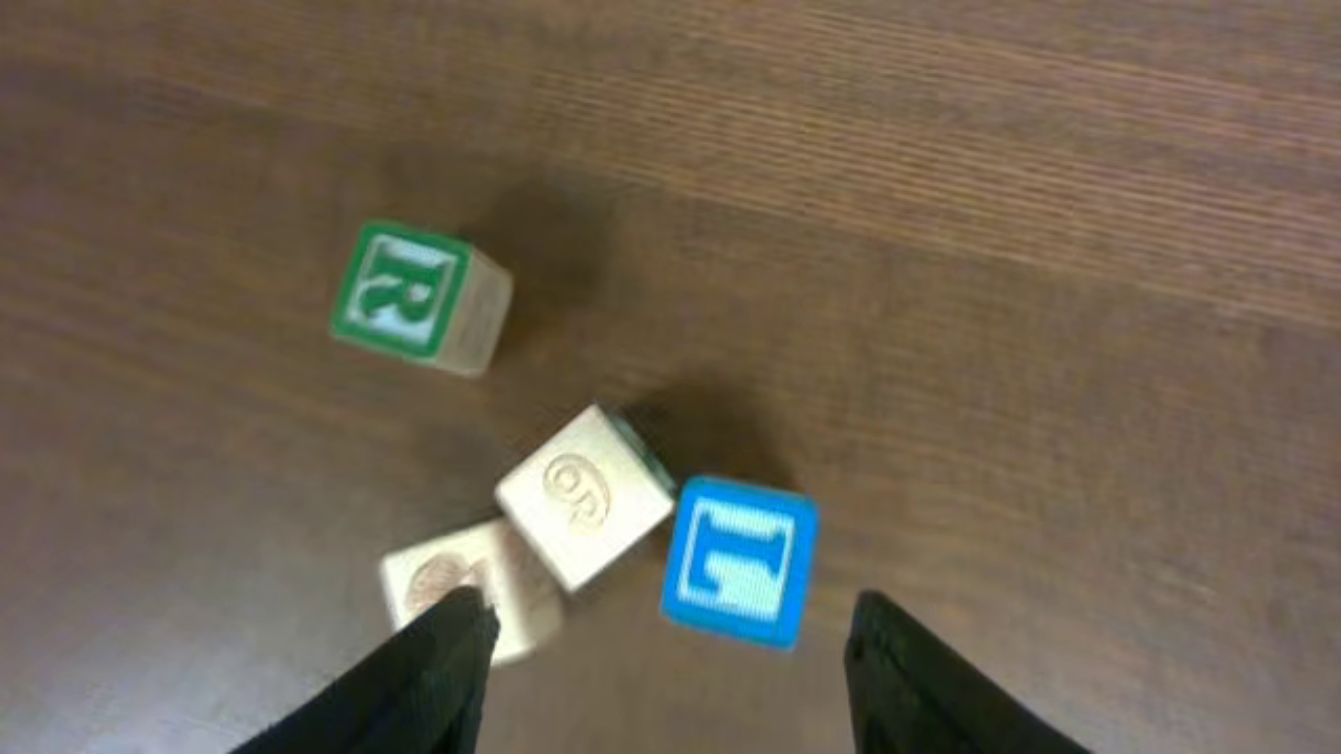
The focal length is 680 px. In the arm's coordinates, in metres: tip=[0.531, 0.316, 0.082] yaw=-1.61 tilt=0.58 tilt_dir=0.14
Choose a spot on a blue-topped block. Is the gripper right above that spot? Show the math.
Blue-topped block: at (746, 526)
Spot straight below the gripper: (693, 570)
Offset right in the picture ~ 0.012 m
Offset up in the picture ~ 0.009 m
Picture right, in the arm's axes = (cos(yaw), sin(yaw)) = (cos(-1.61), sin(-1.61)) = (-0.039, -0.999)
Picture up, in the arm's axes = (-sin(yaw), cos(yaw)) = (0.999, -0.039)
Move = offset right * picture right + offset up * picture up = 0.012 * (-0.039, -0.999) + 0.009 * (0.999, -0.039) = (0.009, -0.012) m
New position = tip + move = (0.531, 0.316) + (0.009, -0.012) = (0.540, 0.304) m
Length of the move = sqrt(0.009**2 + (-0.012)**2) = 0.015 m
Lined up (within 0.02 m)? 0.015 < 0.02, so yes
